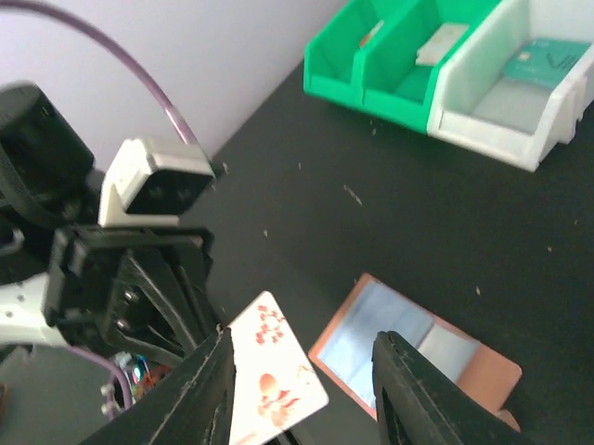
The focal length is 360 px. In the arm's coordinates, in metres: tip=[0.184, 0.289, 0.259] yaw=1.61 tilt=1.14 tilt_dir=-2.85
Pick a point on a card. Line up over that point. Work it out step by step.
Card: at (374, 308)
Going straight down, the gripper lands at: (462, 437)
Gap right in the picture ≈ -0.051 m
Gap up in the picture ≈ 0.109 m
Picture right, in the arm's axes = (cos(yaw), sin(yaw)) = (cos(1.61), sin(1.61)) = (-0.039, 0.999)
Picture up, in the arm's axes = (-sin(yaw), cos(yaw)) = (-0.999, -0.039)
Move = gap right * picture right + gap up * picture up = -0.051 * (-0.039, 0.999) + 0.109 * (-0.999, -0.039) = (-0.107, -0.055) m
Target = tip + move = (0.184, 0.289) + (-0.107, -0.055) = (0.077, 0.234) m
Distance to move = sqrt((-0.107)^2 + (-0.055)^2) = 0.120 m
Lined up before moving (within 0.02 m)? 0.120 >= 0.02, so no
